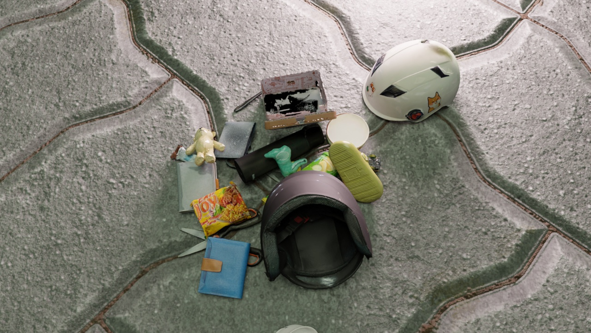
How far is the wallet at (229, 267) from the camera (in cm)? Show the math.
Edge pixels: (227, 239), (218, 295)
Actual size across the line of sight ≈ 13.5 cm
Apparent size = √((227 − 218)² + (295 − 239)²) = 57 px
Focal length ≈ 420 px
Distance = focal length × actual size / apparent size = 420 × 13.5 / 57 = 99.5 cm
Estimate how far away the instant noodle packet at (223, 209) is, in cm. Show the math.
Edge pixels: (204, 235), (256, 212)
Actual size across the line of sight ≈ 14.0 cm
Apparent size = √((256 − 204)² + (235 − 212)²) = 57 px
Distance = focal length × actual size / apparent size = 420 × 14.0 / 57 = 103.2 cm
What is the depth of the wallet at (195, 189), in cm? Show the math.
Edge pixels: (192, 162), (192, 211)
Actual size across the line of sight ≈ 12.8 cm
Apparent size = 211 − 162 = 49 px
Distance = focal length × actual size / apparent size = 420 × 12.8 / 49 = 109.7 cm
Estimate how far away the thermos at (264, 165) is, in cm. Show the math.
Edge pixels: (238, 173), (322, 132)
Actual size across the line of sight ≈ 24.6 cm
Apparent size = √((322 − 238)² + (173 − 132)²) = 93 px
Distance = focal length × actual size / apparent size = 420 × 24.6 / 93 = 111.1 cm
